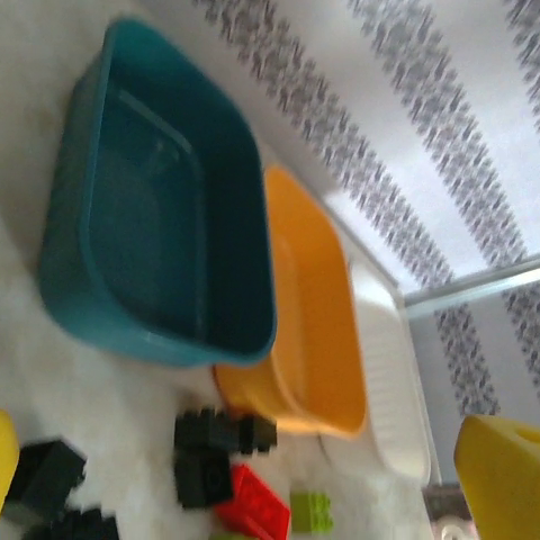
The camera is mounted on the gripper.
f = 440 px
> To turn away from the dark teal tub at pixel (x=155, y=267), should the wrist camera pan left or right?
Right.
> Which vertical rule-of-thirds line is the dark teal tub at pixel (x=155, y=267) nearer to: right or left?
Left.
